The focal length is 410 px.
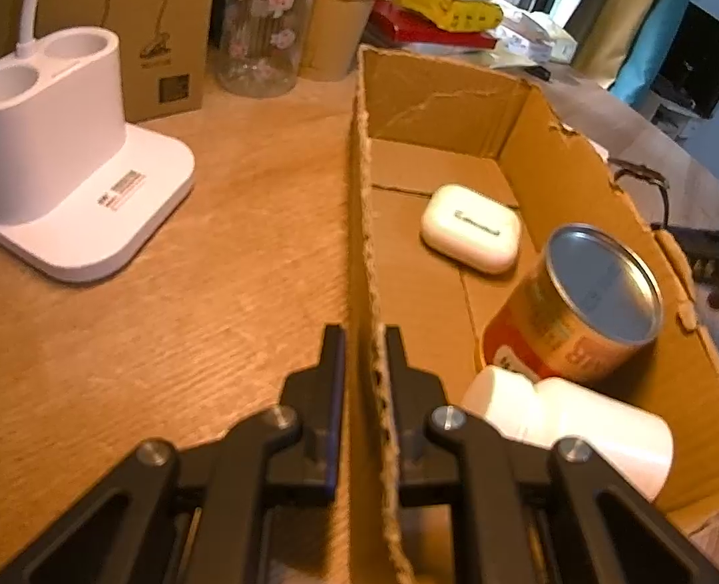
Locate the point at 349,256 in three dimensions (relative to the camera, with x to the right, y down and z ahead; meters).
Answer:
(-0.005, -0.016, 0.186)

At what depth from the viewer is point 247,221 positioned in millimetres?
194

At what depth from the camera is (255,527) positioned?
0.056 meters

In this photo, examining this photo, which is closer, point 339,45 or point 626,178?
point 339,45

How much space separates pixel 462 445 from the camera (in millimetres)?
74

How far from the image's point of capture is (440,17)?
374mm

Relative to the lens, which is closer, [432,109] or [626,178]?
[432,109]

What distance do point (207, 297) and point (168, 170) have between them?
0.241 feet

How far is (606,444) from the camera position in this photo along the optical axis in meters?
0.099

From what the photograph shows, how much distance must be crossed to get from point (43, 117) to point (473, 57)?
0.479 m

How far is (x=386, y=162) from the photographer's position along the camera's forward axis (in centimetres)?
24.7

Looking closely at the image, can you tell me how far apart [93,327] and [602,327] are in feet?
0.602

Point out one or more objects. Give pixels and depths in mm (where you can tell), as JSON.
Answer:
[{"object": "tilted tin can", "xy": [578, 305], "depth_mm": 117}, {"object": "flowered glass", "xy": [262, 27]}, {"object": "white earbud case", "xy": [471, 226], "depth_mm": 195}, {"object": "white bottle", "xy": [570, 423], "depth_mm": 104}, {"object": "open cardboard box", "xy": [364, 234]}]

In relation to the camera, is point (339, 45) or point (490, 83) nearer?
point (490, 83)

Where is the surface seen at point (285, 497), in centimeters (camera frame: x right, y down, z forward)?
(-1.4, 4.0, 7.1)

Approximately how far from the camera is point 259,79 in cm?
25.6

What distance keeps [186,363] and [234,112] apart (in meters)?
0.187

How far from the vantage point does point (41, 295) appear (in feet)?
0.442
